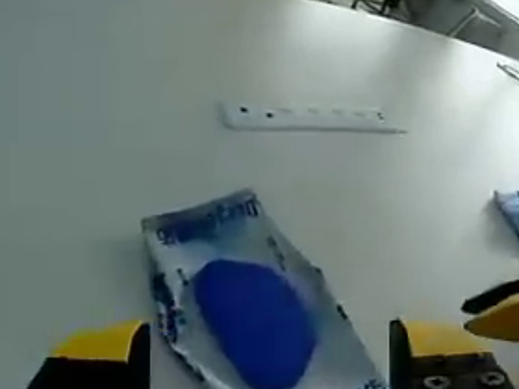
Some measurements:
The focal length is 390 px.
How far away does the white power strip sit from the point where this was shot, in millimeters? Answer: 478 mm
